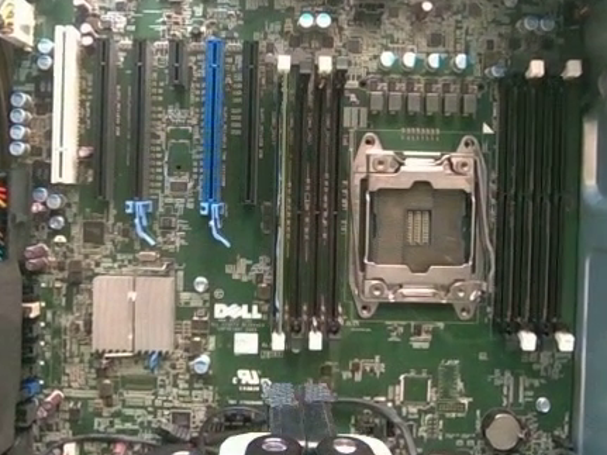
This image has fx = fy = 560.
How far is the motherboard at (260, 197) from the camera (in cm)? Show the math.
Physical span: about 30.6 cm
Opposite edges: (32, 193), (575, 204)
Span in pixels = sqrt((575 - 32)^2 + (204 - 193)^2) = 543 px
Depth = focal length * physical span / span in pixels = 560 * 30.6 / 543 = 31.6 cm
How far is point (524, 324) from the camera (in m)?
0.306
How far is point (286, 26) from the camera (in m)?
0.315
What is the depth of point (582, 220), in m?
0.311
